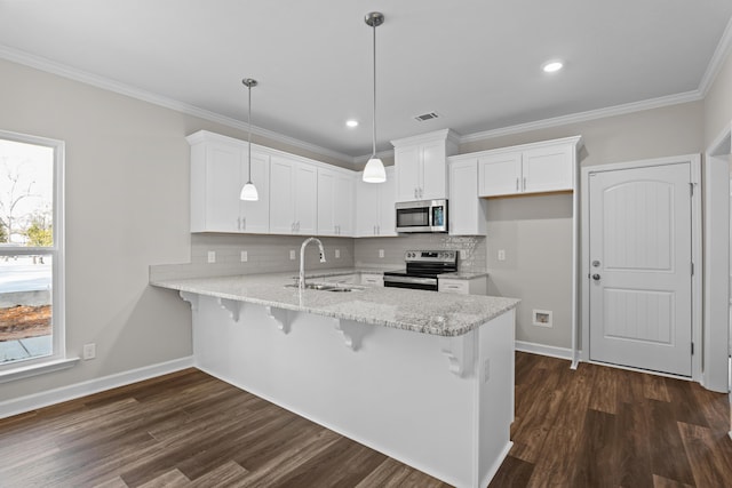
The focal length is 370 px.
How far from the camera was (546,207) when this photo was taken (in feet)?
13.3

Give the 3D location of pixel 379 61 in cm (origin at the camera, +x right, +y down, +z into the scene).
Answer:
(10, -136, 275)

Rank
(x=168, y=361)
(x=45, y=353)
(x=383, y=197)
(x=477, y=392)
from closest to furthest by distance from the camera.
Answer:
(x=477, y=392) → (x=45, y=353) → (x=168, y=361) → (x=383, y=197)

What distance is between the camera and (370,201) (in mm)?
5098

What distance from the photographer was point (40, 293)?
279 cm

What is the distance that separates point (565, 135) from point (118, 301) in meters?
4.59

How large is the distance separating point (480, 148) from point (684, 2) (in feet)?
7.99

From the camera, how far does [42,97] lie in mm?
2746

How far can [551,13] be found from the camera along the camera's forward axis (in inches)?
86.0

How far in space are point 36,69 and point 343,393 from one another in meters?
3.20

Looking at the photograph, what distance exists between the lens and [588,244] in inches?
149

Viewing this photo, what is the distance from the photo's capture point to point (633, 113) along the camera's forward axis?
357cm

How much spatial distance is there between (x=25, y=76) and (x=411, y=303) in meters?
3.16

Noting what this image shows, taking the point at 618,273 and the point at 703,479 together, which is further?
the point at 618,273

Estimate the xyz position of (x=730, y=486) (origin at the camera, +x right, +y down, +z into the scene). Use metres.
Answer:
(1.83, 1.22, 1.87)

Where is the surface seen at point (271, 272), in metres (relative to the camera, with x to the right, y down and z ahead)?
(-1.13, 0.34, 4.45)

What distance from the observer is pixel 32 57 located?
2.65m

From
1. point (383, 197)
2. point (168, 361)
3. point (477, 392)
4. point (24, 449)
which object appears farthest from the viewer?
point (383, 197)

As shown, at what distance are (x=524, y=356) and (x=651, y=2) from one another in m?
3.24

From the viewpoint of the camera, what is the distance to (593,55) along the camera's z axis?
2654 millimetres

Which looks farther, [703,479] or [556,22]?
[556,22]

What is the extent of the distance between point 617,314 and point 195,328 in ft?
13.7

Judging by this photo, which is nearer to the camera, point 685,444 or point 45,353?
point 685,444
